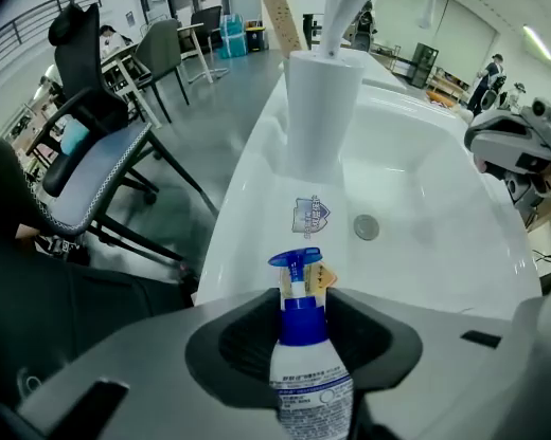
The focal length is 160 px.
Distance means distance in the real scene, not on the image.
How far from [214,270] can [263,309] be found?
0.047m

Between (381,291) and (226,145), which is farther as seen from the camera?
(226,145)

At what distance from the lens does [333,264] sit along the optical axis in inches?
5.09

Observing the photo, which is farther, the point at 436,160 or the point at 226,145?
the point at 226,145

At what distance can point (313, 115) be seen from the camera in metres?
0.103

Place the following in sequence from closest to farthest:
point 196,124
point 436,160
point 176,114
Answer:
point 436,160, point 196,124, point 176,114

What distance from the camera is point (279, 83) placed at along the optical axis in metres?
0.246

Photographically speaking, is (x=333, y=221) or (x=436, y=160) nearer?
(x=333, y=221)

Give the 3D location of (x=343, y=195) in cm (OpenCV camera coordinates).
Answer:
(7.1, -2.6, 15.6)

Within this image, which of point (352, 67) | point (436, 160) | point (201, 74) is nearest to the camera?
point (352, 67)

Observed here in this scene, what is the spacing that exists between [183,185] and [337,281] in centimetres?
91.0

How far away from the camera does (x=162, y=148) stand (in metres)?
0.493

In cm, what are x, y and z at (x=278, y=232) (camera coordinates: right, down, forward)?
(0.2, 1.1, 14.1)

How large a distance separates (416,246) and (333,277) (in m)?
0.296

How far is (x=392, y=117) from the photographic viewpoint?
0.775 feet

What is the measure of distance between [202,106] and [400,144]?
1671 mm

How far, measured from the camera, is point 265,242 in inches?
5.36

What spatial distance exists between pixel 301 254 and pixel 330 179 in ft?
0.313

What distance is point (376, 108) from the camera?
0.773 feet

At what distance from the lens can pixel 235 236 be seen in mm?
126

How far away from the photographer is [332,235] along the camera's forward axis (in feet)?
0.460

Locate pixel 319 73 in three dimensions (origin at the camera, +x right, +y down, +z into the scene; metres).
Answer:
(0.024, -0.093, 0.075)

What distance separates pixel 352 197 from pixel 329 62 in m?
0.296
